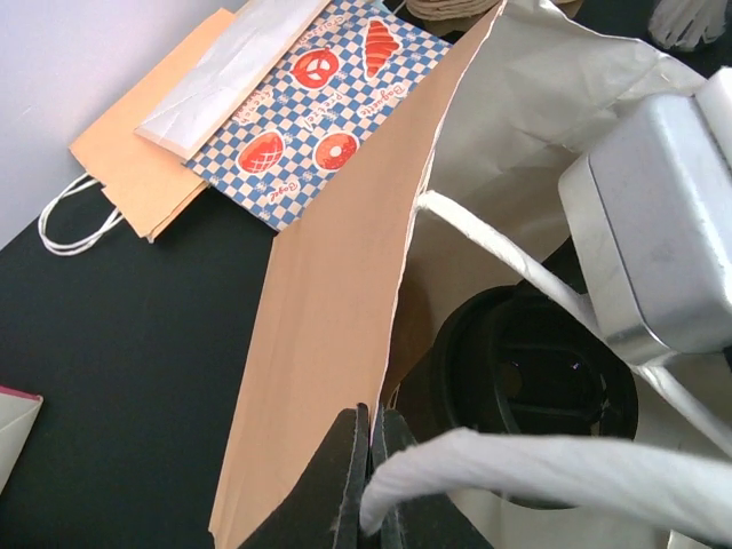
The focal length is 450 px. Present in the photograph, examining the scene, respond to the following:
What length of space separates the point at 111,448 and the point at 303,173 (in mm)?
312

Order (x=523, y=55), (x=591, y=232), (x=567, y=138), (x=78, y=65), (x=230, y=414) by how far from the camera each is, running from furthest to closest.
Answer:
(x=78, y=65) → (x=230, y=414) → (x=567, y=138) → (x=523, y=55) → (x=591, y=232)

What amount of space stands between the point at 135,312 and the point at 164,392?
0.316 feet

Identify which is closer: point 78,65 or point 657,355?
point 657,355

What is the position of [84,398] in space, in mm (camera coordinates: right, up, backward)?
(-270, -115, -421)

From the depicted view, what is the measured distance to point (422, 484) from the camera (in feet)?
0.20

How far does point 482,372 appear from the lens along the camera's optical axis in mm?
164

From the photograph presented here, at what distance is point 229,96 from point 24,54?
22.9cm

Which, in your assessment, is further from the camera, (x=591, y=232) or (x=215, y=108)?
(x=215, y=108)

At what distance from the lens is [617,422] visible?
15.9 cm

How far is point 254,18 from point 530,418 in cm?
54.8

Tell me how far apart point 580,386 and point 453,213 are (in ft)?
0.37

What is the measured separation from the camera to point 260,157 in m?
0.47

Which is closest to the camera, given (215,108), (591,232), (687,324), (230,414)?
(687,324)

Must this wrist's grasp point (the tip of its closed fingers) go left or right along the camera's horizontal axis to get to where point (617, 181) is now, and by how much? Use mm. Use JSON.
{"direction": "right", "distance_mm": 45}

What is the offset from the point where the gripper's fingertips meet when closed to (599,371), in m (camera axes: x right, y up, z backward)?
(0.086, -0.002, -0.071)

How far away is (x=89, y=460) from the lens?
0.39m

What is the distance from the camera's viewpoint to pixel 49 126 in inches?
20.80

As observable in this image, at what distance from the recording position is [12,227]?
552mm

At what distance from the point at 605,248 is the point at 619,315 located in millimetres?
13

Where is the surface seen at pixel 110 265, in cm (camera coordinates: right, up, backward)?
(-28.1, 1.3, -48.5)

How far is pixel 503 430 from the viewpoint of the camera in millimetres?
149

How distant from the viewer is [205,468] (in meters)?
0.37

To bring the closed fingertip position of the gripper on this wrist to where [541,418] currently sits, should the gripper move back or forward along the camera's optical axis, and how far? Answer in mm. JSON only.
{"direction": "forward", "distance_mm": 70}

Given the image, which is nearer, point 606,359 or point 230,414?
point 606,359

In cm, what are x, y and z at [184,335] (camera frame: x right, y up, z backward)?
(-17.6, -5.6, -43.0)

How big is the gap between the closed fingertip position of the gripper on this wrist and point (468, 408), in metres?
0.08
